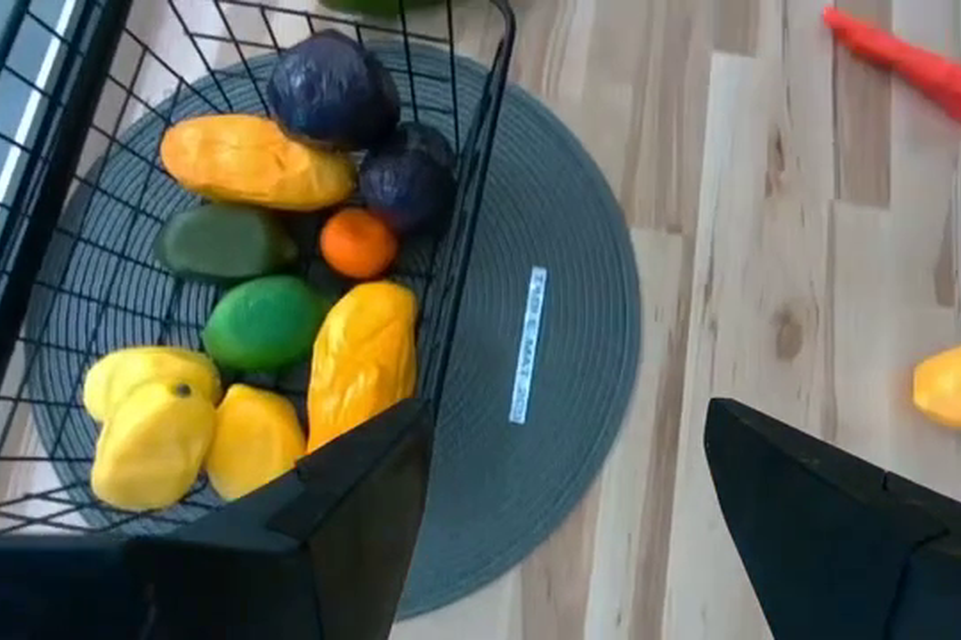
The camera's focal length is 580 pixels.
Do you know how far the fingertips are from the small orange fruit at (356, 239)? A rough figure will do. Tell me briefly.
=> 10 inches.
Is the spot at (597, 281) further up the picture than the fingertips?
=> Yes.
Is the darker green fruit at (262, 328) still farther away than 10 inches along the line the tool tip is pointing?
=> No.
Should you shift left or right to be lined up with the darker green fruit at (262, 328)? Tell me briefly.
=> My answer: left.
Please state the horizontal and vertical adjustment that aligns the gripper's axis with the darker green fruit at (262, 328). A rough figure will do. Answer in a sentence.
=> The gripper should go 6 inches left and 2 inches down.
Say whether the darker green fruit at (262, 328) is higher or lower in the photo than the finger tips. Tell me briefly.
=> In the photo, the darker green fruit at (262, 328) appears higher than the finger tips.
